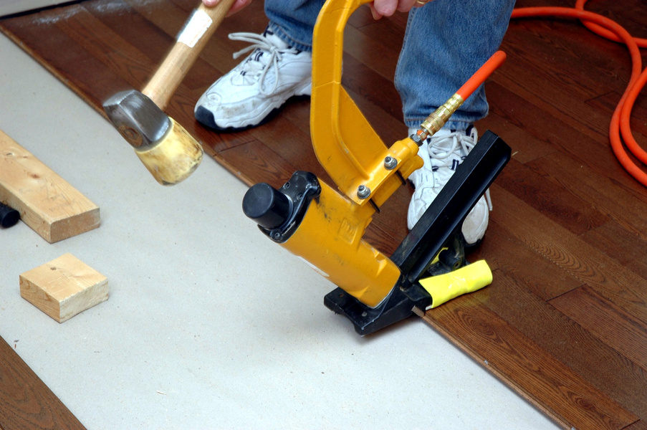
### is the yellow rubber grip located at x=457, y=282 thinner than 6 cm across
yes

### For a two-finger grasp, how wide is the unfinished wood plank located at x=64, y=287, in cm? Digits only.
14.3

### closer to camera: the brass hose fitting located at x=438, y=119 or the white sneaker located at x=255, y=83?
brass hose fitting

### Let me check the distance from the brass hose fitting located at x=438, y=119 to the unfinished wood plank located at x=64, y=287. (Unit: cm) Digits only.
65.7

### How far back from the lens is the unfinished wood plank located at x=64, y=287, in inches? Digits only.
62.1

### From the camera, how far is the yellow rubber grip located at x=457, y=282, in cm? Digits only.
167.8

